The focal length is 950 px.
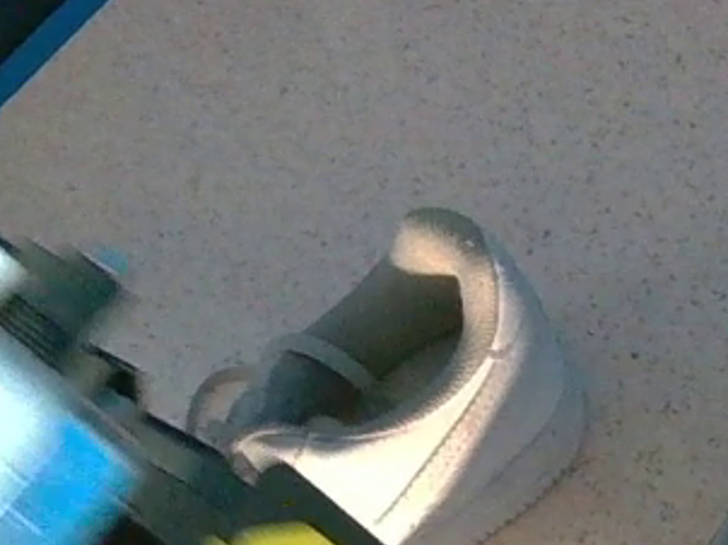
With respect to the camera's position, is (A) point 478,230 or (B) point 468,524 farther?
(B) point 468,524

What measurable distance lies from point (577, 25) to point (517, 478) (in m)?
0.278

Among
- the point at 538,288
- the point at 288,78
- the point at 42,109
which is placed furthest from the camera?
the point at 42,109

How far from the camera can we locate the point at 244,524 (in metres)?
0.156

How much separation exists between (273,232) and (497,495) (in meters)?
0.220

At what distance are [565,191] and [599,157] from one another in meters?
0.025

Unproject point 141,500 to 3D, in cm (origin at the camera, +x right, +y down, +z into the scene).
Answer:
(-3.6, 3.7, 15.1)

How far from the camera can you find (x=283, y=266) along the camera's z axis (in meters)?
0.496

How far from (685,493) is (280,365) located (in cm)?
16.0

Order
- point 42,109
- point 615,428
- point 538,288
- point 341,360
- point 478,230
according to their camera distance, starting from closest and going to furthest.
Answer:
point 478,230
point 341,360
point 615,428
point 538,288
point 42,109

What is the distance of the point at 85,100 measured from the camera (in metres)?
0.656

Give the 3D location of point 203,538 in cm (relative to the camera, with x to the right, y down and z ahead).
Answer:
(-2.6, 4.3, 15.1)

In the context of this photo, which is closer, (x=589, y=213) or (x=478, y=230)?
(x=478, y=230)

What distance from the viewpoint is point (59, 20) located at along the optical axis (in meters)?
0.754

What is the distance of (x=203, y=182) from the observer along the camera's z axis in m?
0.559

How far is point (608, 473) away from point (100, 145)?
1.319ft

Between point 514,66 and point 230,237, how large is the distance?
0.180 metres

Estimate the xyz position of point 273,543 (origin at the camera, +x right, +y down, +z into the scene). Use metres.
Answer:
(-0.015, 0.046, 0.156)

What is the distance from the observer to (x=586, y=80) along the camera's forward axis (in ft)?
1.619

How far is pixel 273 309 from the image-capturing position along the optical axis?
0.479m

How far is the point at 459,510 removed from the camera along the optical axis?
0.337 metres

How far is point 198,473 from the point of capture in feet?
0.518
